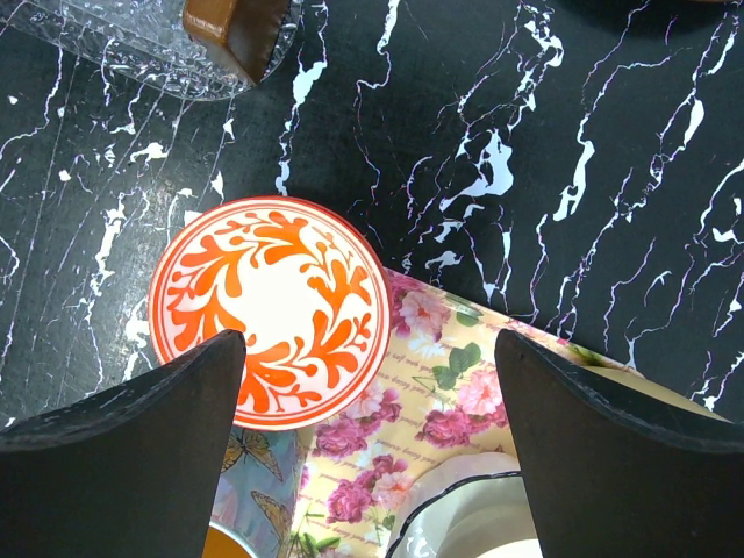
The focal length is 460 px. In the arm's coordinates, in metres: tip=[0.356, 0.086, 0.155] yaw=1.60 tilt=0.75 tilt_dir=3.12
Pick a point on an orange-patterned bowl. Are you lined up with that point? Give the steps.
Orange-patterned bowl: pixel (277, 270)
Going straight down, the gripper lands at: (365, 301)
Offset right in the picture ≈ -0.049 m
Offset up in the picture ≈ 0.013 m
Picture right, in the arm's axes = (cos(yaw), sin(yaw)) = (cos(1.60), sin(1.60)) = (-0.029, 1.000)
Picture up, in the arm's axes = (-sin(yaw), cos(yaw)) = (-1.000, -0.029)
Move = offset right × picture right + offset up × picture up = -0.049 × (-0.029, 1.000) + 0.013 × (-1.000, -0.029) = (-0.012, -0.049) m
New position = tip + move = (0.356, 0.086) + (-0.012, -0.049) = (0.344, 0.037) m
Length of the move = √((-0.012)² + (-0.049)²) = 0.050 m
Lined up (within 0.02 m)? 0.050 ≥ 0.02, so no
